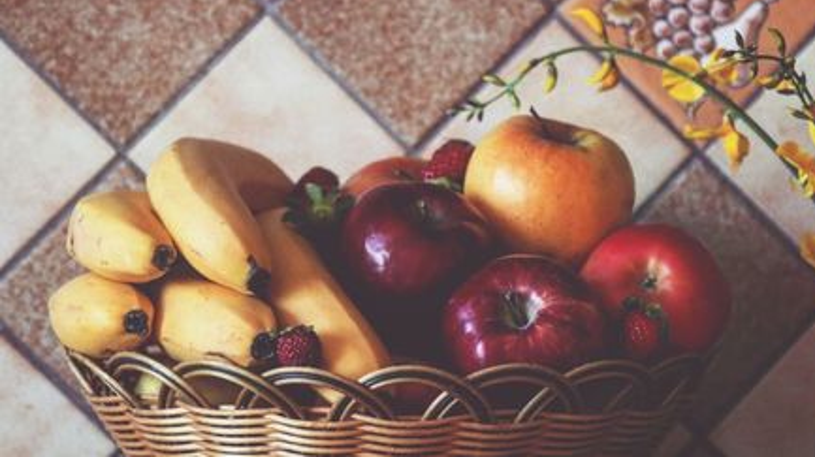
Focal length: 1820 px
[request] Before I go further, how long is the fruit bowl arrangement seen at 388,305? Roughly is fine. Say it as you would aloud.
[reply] Thirteen inches.
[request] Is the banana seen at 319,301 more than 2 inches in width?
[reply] No.
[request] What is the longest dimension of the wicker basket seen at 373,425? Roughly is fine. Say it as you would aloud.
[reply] Eleven inches.
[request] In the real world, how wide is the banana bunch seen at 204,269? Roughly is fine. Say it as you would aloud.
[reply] Six inches.
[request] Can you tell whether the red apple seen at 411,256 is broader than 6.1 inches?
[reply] No.
